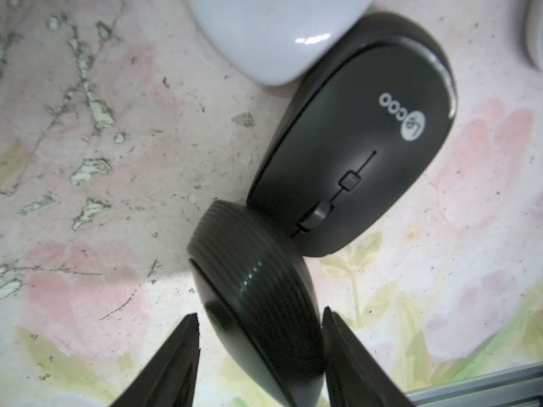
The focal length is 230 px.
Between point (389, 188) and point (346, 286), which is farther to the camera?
point (346, 286)

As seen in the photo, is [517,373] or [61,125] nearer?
[61,125]

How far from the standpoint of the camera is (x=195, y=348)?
9.1 cm

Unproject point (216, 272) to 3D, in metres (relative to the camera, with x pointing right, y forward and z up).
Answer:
(-0.018, 0.074, -0.021)

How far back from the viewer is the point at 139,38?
83 mm

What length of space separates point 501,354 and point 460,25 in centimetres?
22.7

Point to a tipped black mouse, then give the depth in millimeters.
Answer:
[257,303], 72 millimeters

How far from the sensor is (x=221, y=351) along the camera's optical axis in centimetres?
14.2

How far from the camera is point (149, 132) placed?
9.5cm

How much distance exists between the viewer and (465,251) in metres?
0.15

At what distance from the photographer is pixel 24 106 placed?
0.275 feet

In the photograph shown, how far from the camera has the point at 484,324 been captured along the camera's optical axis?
176 mm

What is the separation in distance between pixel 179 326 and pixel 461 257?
0.17 meters

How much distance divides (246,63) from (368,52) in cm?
4.1

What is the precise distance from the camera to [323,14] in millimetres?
73

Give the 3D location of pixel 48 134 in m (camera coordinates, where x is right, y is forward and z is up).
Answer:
(-0.091, 0.088, 0.026)

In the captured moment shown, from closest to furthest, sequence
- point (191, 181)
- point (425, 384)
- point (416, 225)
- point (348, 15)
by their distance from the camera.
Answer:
point (348, 15), point (191, 181), point (416, 225), point (425, 384)

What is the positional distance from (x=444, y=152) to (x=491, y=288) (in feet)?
0.35
